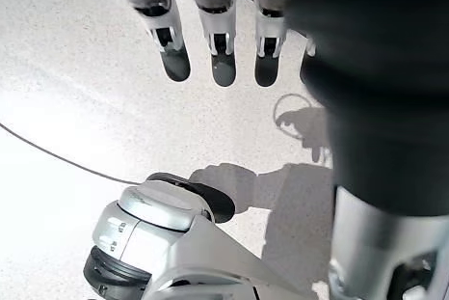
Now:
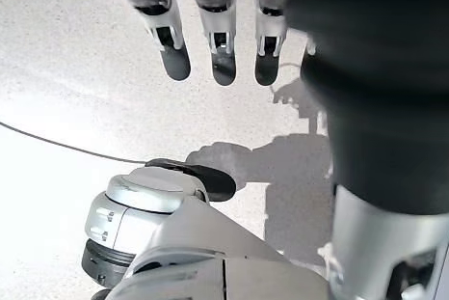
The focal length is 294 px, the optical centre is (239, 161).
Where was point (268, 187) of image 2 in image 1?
[269, 214]
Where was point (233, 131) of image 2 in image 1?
[239, 154]
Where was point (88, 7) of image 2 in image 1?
[116, 21]
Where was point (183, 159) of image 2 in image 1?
[187, 176]
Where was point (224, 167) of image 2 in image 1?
[226, 188]
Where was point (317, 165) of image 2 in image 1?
[318, 197]
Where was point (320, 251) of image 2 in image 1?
[314, 286]
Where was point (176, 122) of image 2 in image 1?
[185, 138]
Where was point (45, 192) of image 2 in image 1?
[46, 193]
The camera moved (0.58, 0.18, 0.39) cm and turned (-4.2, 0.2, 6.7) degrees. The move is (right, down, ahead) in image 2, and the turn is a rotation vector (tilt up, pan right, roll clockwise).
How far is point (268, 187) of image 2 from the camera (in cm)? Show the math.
In image 1: (269, 214)
Lens distortion: small
With the camera's turn undone = (269, 214) rotated by (4.2, -0.2, -6.7) degrees = (272, 188)
Parallax in x = 272 - 268 = 4 px, too small to triangulate
Depth by eye: about 68.9 cm
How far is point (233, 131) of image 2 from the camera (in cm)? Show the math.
In image 1: (239, 154)
Lens distortion: small
With the camera's turn undone = (239, 154) rotated by (4.2, -0.2, -6.7) degrees = (236, 133)
Parallax in x = 236 - 233 = 3 px, too small to triangulate
Depth by eye: about 66.7 cm
